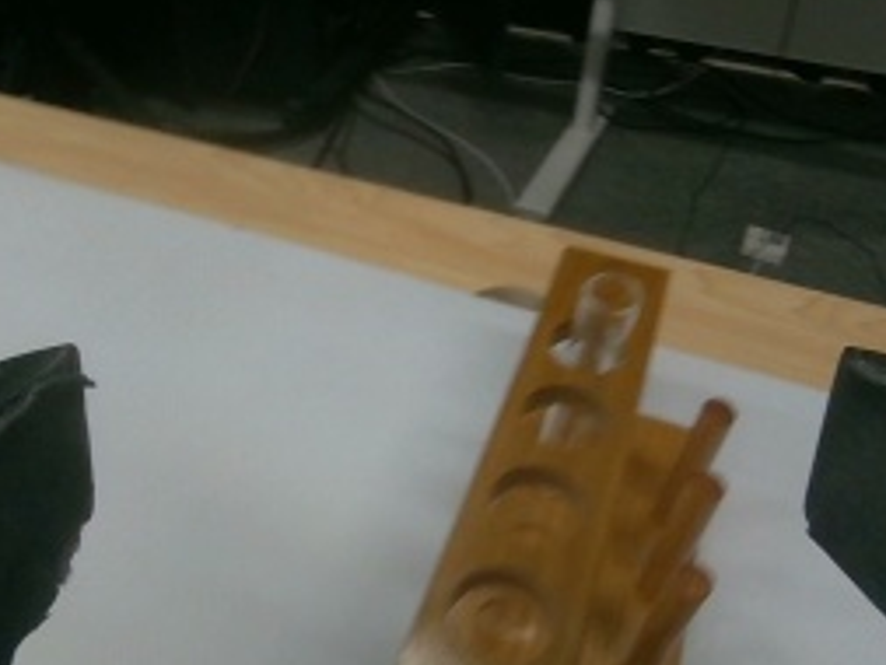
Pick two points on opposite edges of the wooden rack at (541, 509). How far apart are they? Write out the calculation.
Actual span ≈ 6.1 cm
Edges: (468, 494), (709, 590)
Apparent span = √((709 - 468)² + (590 - 494)²) = 259 px
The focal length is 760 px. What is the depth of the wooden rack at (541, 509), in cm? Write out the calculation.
Distance = focal length × actual span / apparent span = 760 × 6.1 / 259 = 17.9 cm
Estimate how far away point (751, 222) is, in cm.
146.7
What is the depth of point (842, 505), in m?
0.083
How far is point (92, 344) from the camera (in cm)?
35.0
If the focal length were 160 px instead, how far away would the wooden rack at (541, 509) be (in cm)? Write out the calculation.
Distance = focal length × actual span / apparent span = 160 × 6.1 / 259 = 3.8 cm
